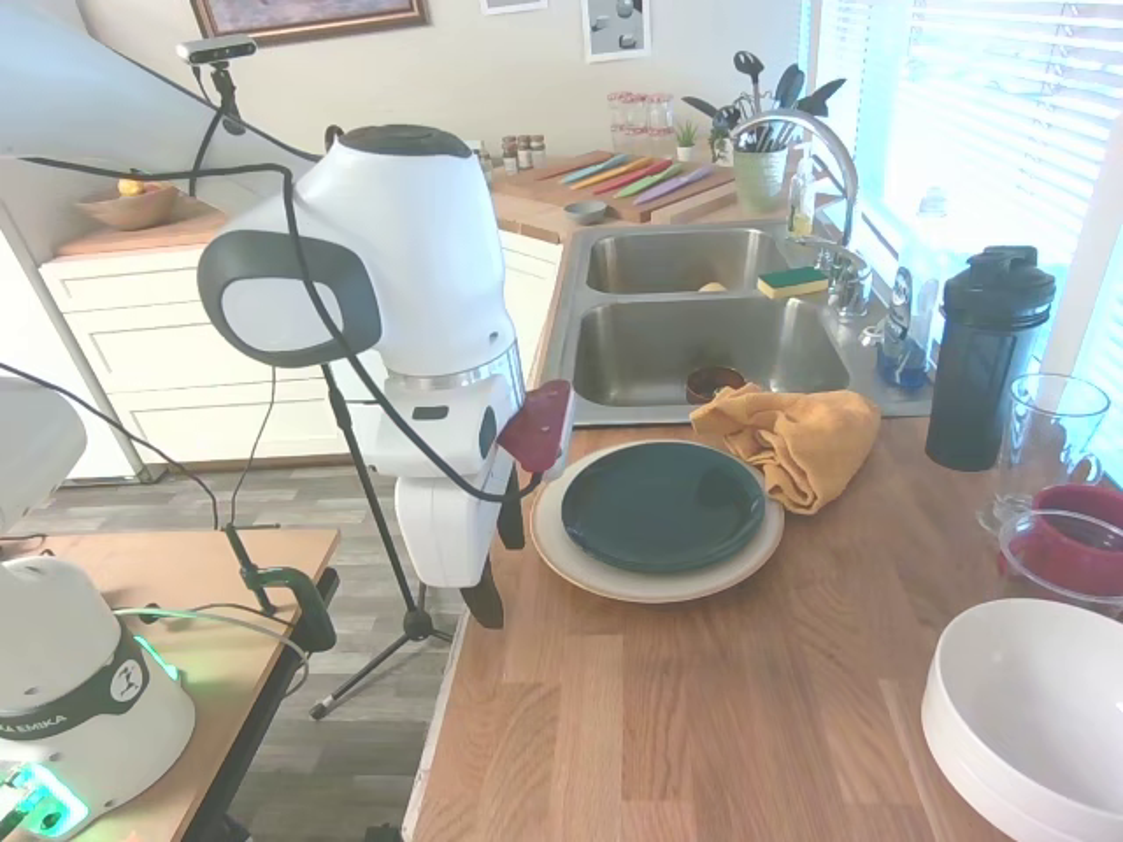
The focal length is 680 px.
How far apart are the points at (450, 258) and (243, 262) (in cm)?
10.9
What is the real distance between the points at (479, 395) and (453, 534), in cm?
8.4
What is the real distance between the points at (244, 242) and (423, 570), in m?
0.21
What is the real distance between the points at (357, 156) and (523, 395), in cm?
17.6
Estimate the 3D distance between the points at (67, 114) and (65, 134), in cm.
1.3
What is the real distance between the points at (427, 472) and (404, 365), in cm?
6.8
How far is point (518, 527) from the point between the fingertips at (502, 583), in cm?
4.9
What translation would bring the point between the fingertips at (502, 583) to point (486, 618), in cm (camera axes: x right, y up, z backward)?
-0.8, -1.5, 4.8
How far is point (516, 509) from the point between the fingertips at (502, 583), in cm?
6.1
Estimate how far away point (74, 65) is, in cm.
39.1
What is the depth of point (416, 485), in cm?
39.9
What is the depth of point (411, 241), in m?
0.36
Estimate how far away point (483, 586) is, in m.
0.48
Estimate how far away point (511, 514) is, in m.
0.57
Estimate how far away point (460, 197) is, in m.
0.36
